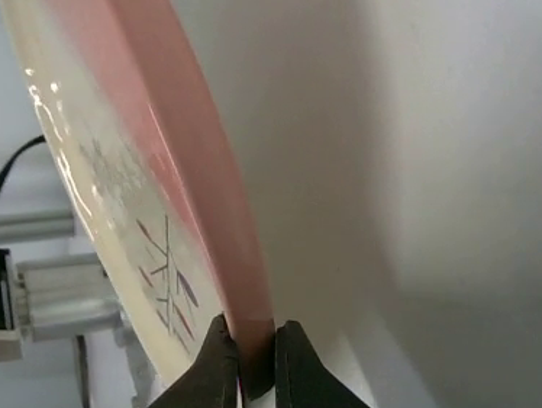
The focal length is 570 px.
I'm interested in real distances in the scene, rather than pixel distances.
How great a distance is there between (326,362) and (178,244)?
64mm

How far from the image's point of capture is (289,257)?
182 mm

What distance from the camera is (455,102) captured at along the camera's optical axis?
10.9cm

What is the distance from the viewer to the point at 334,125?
0.15 m

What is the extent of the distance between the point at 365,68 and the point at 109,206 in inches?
5.56

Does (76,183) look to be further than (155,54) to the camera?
Yes

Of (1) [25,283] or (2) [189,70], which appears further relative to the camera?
(1) [25,283]

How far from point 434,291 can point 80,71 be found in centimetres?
16.3

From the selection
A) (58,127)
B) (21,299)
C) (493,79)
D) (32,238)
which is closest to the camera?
(493,79)

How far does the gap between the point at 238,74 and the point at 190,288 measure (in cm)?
7.7

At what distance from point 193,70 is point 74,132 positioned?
152mm

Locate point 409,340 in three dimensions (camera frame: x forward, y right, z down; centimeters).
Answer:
(12.9, 3.2, 3.1)

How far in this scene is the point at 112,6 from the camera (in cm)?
10.6

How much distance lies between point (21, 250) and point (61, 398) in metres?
0.40

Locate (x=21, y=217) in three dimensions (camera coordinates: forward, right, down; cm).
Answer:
(84.6, -37.2, 2.0)

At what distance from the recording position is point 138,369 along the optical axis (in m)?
0.43

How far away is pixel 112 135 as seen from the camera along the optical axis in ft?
0.71

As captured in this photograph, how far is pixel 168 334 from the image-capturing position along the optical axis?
222 millimetres

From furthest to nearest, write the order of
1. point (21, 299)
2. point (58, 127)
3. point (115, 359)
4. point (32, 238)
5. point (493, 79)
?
point (32, 238), point (115, 359), point (21, 299), point (58, 127), point (493, 79)

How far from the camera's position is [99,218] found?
0.25m

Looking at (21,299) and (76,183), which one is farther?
(21,299)

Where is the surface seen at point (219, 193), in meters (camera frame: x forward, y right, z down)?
(0.111, -0.010, -0.002)

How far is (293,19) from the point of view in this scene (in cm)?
16.4
